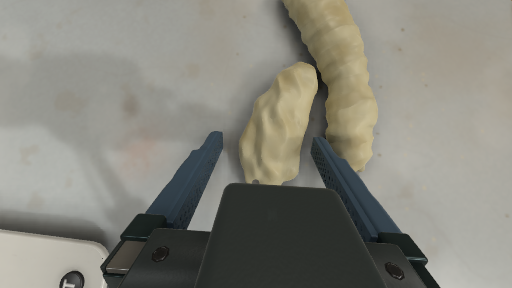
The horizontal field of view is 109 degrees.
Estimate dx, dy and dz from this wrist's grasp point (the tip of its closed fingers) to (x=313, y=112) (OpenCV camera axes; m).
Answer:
(0.047, -0.030, 0.015)

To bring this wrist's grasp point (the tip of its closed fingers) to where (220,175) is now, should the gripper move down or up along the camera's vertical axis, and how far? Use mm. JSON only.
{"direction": "down", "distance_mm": 32}

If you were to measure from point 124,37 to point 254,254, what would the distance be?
0.256 meters

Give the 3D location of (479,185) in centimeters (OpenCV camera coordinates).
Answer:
(20.8, 3.9, 17.1)

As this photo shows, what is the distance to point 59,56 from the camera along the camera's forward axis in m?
0.195

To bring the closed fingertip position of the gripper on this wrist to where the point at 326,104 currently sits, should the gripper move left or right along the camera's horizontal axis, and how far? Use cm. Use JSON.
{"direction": "right", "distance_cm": 5.5}

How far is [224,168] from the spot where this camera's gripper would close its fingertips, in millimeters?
48

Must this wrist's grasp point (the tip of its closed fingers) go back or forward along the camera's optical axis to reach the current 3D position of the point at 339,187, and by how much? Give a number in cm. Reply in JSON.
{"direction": "back", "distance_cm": 6.3}

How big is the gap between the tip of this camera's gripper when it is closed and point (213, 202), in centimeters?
7.5

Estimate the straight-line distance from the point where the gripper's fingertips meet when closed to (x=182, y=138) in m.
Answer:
0.083

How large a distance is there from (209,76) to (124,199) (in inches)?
5.68

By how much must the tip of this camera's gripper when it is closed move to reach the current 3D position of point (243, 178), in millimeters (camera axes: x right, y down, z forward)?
(-22, 34, 5)

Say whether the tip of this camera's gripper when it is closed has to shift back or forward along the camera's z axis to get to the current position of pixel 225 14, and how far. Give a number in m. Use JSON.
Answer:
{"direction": "forward", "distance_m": 0.032}

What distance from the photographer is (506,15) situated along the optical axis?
198 mm

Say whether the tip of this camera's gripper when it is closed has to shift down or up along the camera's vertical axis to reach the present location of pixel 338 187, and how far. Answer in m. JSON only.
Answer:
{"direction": "down", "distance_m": 0.027}

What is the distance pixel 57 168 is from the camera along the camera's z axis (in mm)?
177

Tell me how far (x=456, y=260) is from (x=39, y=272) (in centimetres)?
35.0

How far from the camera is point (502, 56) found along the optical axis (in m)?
0.190

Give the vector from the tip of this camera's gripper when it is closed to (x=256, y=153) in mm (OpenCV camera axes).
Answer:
(-10, 10, -15)

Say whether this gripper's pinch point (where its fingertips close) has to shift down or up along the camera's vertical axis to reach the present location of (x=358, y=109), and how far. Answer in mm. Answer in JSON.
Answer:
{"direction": "up", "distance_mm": 27}
